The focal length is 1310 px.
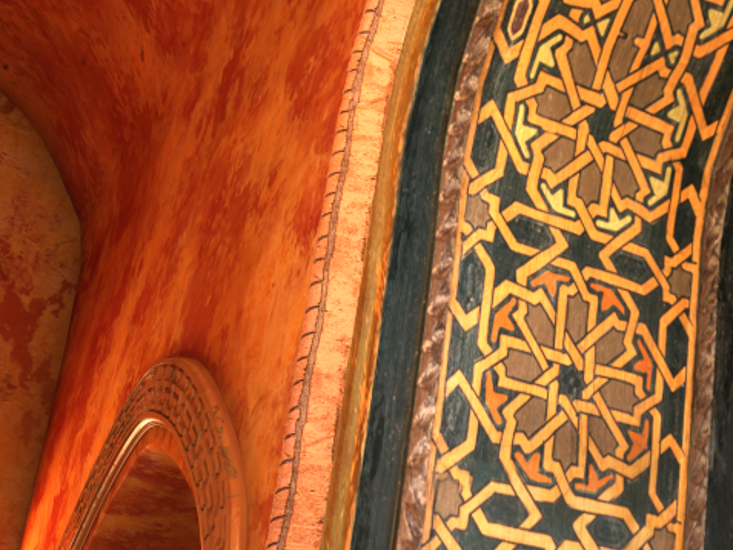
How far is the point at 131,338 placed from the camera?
5413mm

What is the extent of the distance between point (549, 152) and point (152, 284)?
2.41m

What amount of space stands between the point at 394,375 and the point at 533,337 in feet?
1.28

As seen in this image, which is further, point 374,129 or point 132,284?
point 132,284

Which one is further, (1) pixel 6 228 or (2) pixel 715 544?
(1) pixel 6 228

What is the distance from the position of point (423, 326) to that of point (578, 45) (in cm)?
86

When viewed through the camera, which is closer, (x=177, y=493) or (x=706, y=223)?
(x=706, y=223)

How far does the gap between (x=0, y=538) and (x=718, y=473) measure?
4542mm

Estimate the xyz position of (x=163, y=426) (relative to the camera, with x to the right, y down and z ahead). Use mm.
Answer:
(-657, 503, 4384)

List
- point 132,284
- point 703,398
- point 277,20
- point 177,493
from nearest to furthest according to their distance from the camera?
point 703,398 < point 277,20 < point 177,493 < point 132,284

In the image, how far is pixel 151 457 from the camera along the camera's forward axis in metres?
4.66

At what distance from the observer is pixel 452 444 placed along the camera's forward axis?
2.91 m

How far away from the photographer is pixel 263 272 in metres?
3.75

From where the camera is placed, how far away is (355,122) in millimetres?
3117

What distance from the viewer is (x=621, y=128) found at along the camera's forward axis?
11.1 ft

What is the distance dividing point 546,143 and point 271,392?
3.04ft

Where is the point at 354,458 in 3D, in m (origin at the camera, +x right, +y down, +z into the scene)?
(-0.02, 0.39, 2.81)

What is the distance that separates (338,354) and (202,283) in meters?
1.65

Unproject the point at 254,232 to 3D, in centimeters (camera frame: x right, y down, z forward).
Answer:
(-33, -12, 398)

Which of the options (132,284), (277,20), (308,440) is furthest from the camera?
(132,284)

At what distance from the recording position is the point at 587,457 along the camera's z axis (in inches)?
120

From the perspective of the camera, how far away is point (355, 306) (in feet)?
9.62

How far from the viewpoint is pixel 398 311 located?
9.76 feet
